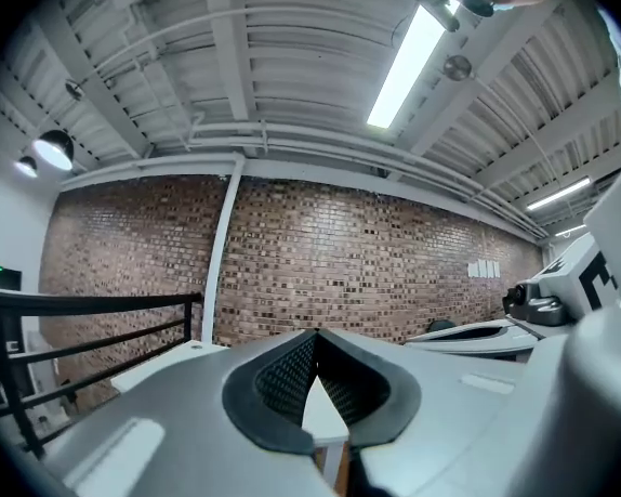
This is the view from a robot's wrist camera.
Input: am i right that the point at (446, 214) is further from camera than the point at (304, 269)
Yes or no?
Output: Yes.
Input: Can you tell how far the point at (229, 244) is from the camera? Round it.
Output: Approx. 1.6 m.
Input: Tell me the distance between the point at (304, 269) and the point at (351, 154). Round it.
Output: Approx. 1.3 m.
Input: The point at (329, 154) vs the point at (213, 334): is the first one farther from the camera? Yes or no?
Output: Yes.
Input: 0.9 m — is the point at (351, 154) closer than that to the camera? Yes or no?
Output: No.
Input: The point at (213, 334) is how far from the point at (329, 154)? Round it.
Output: Approx. 2.2 m.
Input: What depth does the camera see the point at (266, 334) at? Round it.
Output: Approx. 1.4 m.
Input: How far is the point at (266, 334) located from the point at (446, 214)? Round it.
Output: Approx. 2.8 m.
